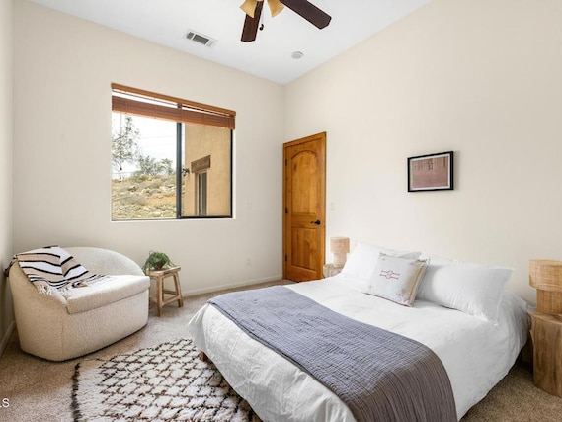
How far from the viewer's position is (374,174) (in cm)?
339

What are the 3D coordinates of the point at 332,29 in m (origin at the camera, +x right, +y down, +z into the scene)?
(0.58, -2.04, 3.23)

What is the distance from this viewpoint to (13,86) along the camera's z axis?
2.77 metres

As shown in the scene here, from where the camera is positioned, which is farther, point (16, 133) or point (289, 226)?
point (289, 226)

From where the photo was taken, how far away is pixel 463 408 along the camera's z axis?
1494 mm

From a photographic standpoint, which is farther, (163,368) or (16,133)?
(16,133)

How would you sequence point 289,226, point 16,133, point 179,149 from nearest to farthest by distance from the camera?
point 16,133 → point 179,149 → point 289,226

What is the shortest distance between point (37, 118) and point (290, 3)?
2.69 m

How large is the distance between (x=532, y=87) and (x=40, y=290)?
13.4 ft

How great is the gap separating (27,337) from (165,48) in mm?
3351

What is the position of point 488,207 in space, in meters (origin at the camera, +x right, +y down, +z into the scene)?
(1.78, -0.03, 2.46)

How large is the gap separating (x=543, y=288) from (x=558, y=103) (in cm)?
134

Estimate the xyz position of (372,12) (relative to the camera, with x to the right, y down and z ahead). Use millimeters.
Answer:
(945, -2039, 2954)

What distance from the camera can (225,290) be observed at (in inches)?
161

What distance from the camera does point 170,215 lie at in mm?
3869

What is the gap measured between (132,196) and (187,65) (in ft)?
6.04

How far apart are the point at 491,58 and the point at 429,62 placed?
56cm

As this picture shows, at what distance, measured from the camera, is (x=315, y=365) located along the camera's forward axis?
1.34 meters

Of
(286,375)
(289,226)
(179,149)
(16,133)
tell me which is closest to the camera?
(286,375)

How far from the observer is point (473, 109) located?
2.55 meters

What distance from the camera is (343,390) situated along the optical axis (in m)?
1.17

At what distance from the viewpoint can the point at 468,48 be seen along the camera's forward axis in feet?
8.45
